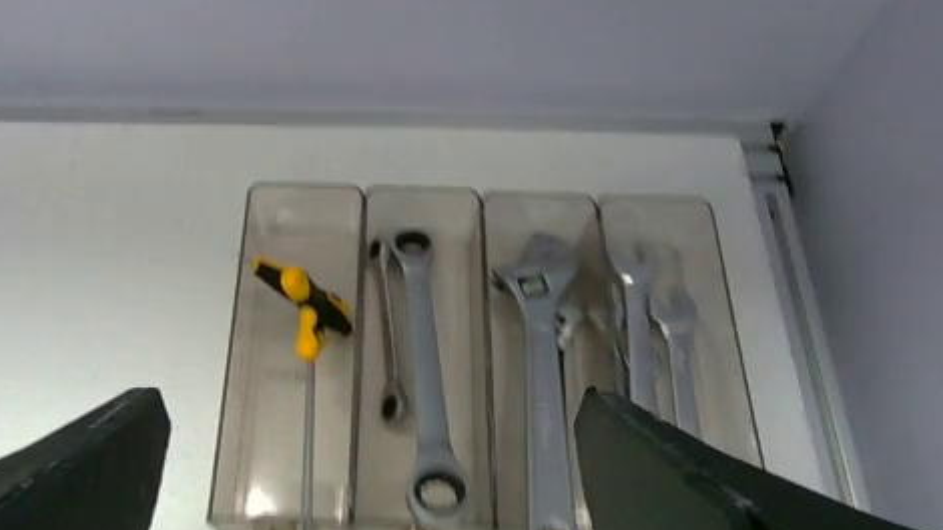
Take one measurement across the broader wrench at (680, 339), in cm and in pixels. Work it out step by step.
Physical size ≈ 9.1 cm
Edge pixels: (670, 295), (699, 420)
Size in pixels = √((699 − 670)² + (420 − 295)²) = 128 px
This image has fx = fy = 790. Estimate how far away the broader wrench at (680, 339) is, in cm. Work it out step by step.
Depth = focal length × physical size / size in pixels = 790 × 9.1 / 128 = 56.2 cm
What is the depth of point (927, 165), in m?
0.487
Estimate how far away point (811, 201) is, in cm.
60.6
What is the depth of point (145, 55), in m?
0.605
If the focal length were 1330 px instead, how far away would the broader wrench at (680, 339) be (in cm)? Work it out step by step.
Depth = focal length × physical size / size in pixels = 1330 × 9.1 / 128 = 94.6 cm
